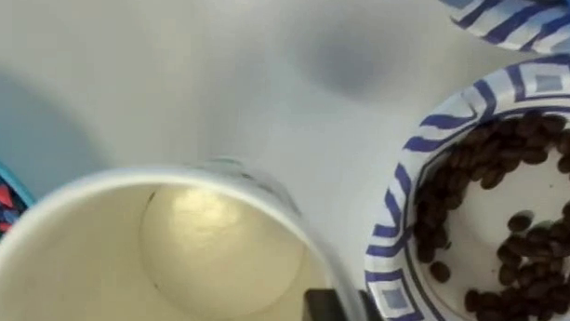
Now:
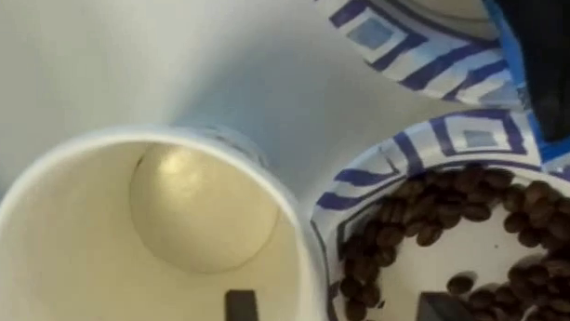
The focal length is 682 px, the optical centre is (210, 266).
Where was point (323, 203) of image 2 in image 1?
[410, 146]
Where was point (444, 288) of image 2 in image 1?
[504, 227]
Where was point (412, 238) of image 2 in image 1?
[477, 182]
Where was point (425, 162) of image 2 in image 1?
[497, 107]
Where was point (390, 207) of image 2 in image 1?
[459, 153]
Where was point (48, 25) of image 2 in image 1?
[149, 6]
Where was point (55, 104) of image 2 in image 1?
[154, 79]
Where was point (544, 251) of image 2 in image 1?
out of view
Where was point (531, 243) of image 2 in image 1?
out of view
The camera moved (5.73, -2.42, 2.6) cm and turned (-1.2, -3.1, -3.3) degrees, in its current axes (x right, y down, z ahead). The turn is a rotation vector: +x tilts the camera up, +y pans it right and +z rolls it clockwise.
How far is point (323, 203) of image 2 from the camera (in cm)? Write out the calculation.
In image 1: (410, 146)
Lens distortion: small
Without the rotation = (410, 146) rotated by (1.2, 3.1, 3.3) degrees = (459, 142)
Disparity in x = 459 − 323 = 136 px
Pixels from centre = 459 − 210 = 249 px
Depth = (focal length × move right − pixels from centre × move ahead) ÷ disparity = (682 × 5.73 − 249 × 2.6) ÷ 136 = (3907.86 − 647.4) ÷ 136 = 3260.46 ÷ 136 = 24.0 cm
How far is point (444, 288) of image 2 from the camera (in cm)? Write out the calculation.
In image 1: (504, 227)
Lens distortion: small
Without the rotation = (504, 227) rotated by (1.2, 3.1, 3.3) degrees = (551, 230)
Disparity in x = 551 − 444 = 107 px
Pixels from centre = 551 − 210 = 341 px
Depth = (focal length × move right − pixels from centre × move ahead) ÷ disparity = (682 × 5.73 − 341 × 2.6) ÷ 107 = (3907.86 − 886.6) ÷ 107 = 3021.26 ÷ 107 = 28.2 cm
